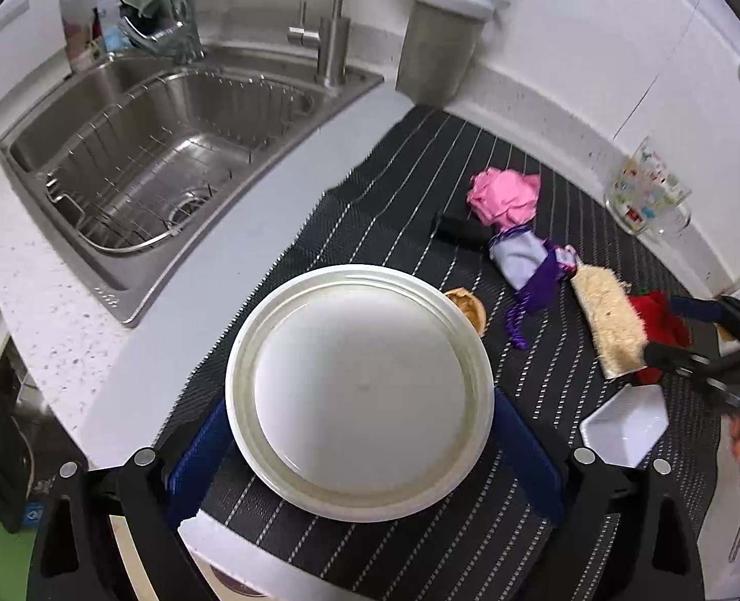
Note to self: check how much farther the spot at <322, 70> is from the camera than the spot at <468, 564>.
A: 17.0 cm
B: 8.4 cm
A
What's the straight distance from the spot at <502, 109> over to the spot at <322, 70>?
A: 23.8 cm
B: 10.3 cm
C: 15.7 cm
D: 36.2 cm
A
Can you measure the spot at <197, 349> to the spot at <148, 353>?
A: 5.9 cm
B: 2.1 cm
C: 3.5 cm
D: 1.2 cm
C
Estimate how far from the lens the spot at <170, 299> is.
A: 31.3 cm
B: 9.9 cm
C: 17.6 cm
D: 5.6 cm
C
From the camera, how far is the spot at <148, 353>?
A: 31.8 cm
B: 7.9 cm
C: 15.9 cm
D: 4.0 cm
C
Work out how far the spot at <197, 349> is from the camera's viewpoint.
A: 16.6 cm
B: 9.8 cm
A
how far between the spot at <170, 299> and the spot at <178, 413>
A: 7.5 cm
B: 10.6 cm
A
